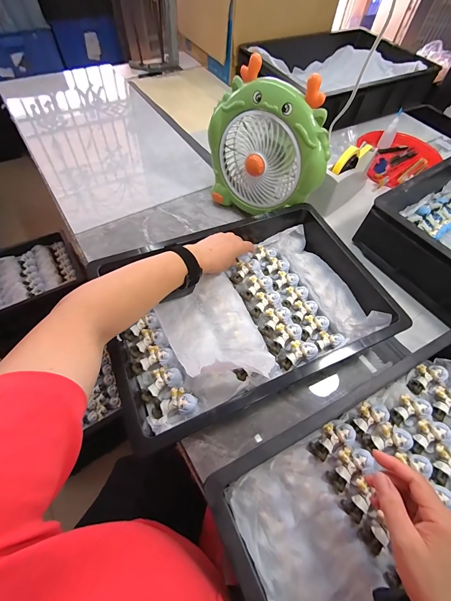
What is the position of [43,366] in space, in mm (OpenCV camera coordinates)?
(-155, 57, 231)

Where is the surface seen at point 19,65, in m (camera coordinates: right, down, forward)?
(-1.351, -1.542, 1.770)

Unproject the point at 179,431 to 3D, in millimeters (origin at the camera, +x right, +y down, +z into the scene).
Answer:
(-57, 163, 335)

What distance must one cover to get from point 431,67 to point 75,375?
130.0 centimetres

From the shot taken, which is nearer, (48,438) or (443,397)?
(48,438)

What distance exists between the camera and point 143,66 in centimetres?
103.1

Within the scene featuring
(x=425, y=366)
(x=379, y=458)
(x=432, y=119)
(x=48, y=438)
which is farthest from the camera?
(x=432, y=119)

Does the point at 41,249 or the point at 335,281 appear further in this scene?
the point at 41,249

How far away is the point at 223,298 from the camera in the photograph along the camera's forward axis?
0.468 meters

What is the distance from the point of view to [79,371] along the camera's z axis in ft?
0.847

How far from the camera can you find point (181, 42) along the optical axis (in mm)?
1051

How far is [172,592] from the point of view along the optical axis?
8.51 inches

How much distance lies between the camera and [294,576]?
1.000 ft

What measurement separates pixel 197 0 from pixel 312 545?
143.0 cm

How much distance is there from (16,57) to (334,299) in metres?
2.466

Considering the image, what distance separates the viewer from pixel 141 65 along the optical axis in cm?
104.0

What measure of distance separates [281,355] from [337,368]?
109 mm

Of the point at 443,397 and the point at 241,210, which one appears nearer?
the point at 443,397

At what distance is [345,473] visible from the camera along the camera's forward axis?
35.2cm

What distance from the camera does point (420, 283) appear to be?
54.3 centimetres

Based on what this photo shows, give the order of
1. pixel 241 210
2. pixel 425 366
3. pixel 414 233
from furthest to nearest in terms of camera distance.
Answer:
pixel 241 210 → pixel 414 233 → pixel 425 366

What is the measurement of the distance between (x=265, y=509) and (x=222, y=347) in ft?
0.696

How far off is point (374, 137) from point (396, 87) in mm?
202
